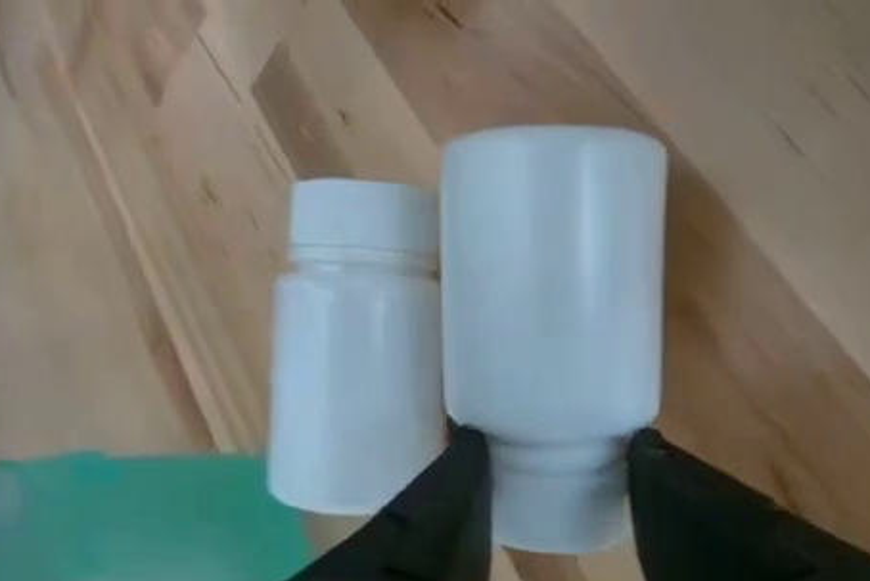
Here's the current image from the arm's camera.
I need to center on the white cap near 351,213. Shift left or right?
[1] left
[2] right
1
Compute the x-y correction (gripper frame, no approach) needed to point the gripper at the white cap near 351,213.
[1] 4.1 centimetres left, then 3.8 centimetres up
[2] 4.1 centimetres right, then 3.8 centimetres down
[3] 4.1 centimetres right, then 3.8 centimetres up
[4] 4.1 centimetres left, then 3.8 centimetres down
1
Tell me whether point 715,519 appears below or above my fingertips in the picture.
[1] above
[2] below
2
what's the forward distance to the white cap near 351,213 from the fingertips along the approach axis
2.4 centimetres
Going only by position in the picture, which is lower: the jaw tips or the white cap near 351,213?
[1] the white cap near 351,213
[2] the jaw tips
2
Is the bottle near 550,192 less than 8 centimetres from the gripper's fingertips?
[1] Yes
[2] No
1
